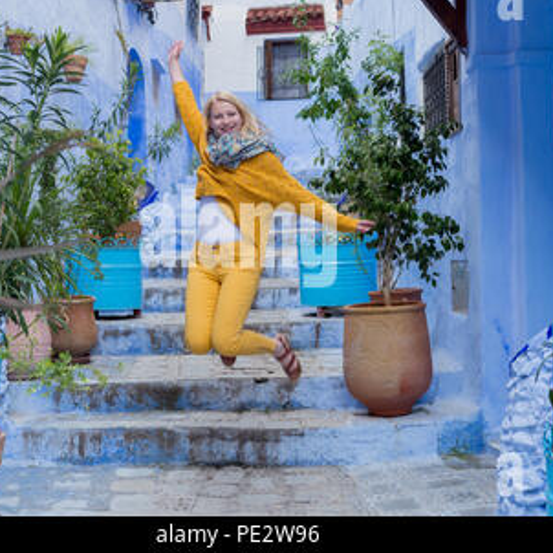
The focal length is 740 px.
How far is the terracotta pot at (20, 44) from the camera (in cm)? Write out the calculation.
Edges: (5, 36), (32, 36)
True size ≈ 17.6 cm
Size in the image = 32 − 5 = 27 px
Distance = focal length × true size ÷ size in the image = 740 × 17.6 ÷ 27 = 482.4 cm
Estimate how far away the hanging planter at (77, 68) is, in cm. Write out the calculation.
Edges: (75, 54), (75, 83)
True size ≈ 22.3 cm
Size in the image = 83 − 54 = 29 px
Distance = focal length × true size ÷ size in the image = 740 × 22.3 ÷ 29 = 569.0 cm
